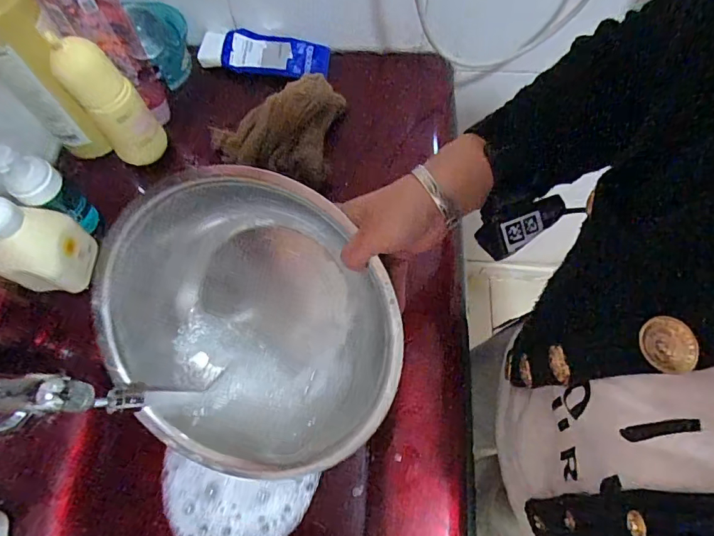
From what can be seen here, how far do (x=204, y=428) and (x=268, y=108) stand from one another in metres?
0.349

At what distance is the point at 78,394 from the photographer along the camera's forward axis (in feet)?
1.229

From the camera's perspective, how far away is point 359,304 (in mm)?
470

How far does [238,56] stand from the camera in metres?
0.620

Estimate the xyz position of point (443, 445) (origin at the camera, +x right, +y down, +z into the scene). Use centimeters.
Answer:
(8.5, 17.4, 45.5)

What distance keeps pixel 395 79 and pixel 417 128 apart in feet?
0.249

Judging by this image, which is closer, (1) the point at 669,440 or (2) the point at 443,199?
(1) the point at 669,440

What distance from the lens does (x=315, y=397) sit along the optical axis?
47.2 centimetres

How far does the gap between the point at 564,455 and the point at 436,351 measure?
6.23 inches

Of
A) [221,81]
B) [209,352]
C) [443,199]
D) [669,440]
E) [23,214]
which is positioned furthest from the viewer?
[221,81]

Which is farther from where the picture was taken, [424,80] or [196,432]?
[424,80]

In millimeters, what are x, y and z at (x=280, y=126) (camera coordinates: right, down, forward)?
(-86, -160, 523)

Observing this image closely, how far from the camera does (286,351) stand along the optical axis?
498 millimetres

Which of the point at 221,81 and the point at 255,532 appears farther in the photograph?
the point at 221,81

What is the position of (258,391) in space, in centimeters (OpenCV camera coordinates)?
(-10.3, 13.0, 48.8)

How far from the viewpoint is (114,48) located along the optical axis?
0.490 meters

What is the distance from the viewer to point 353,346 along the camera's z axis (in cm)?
47.1

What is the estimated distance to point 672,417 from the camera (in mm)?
212

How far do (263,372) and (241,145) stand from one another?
25.8 centimetres

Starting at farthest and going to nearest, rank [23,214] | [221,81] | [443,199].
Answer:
[221,81], [23,214], [443,199]

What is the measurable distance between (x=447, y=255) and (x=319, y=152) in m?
0.206

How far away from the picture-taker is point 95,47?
455mm

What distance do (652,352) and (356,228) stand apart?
0.217 m
